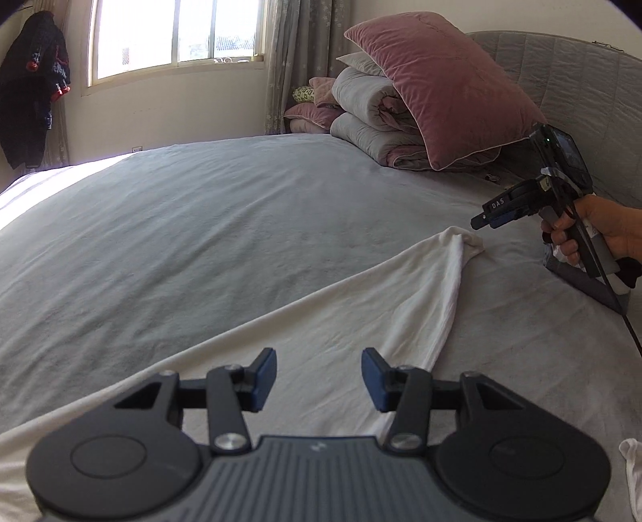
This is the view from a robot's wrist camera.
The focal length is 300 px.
The nearer to the camera, of the grey-sheeted bed at (201, 225) and the spot at pixel (352, 363), is the spot at pixel (352, 363).
Seen from the camera, of the white garment at (361, 305) and the pink pillow at (441, 88) the further one is the pink pillow.
The scene depth at the spot at pixel (439, 277) is 13.6 in.
How much farther the spot at pixel (228, 68) is than the spot at pixel (497, 266) from the camera: 51.9 in.
